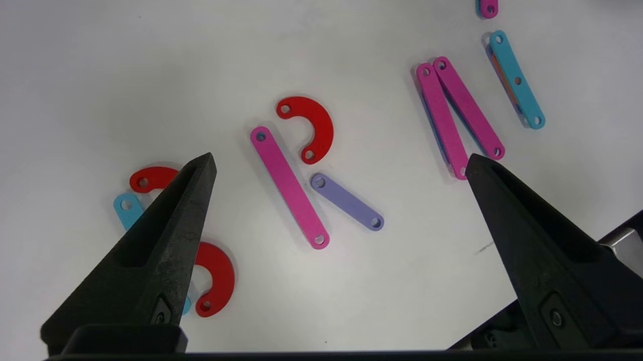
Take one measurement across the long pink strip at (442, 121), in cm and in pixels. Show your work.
True size ≈ 12.9 cm
Edges: (422, 64), (464, 179)
Size in pixels = √((464 − 422)² + (179 − 64)²) = 122 px
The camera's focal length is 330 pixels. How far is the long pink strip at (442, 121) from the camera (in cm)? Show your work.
Depth = focal length × true size ÷ size in pixels = 330 × 12.9 ÷ 122 = 34.9 cm
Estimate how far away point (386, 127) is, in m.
0.340
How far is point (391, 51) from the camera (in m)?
0.341
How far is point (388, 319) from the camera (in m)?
0.339
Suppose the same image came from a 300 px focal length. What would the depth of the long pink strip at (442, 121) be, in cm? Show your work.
Depth = focal length × true size ÷ size in pixels = 300 × 12.9 ÷ 122 = 31.7 cm
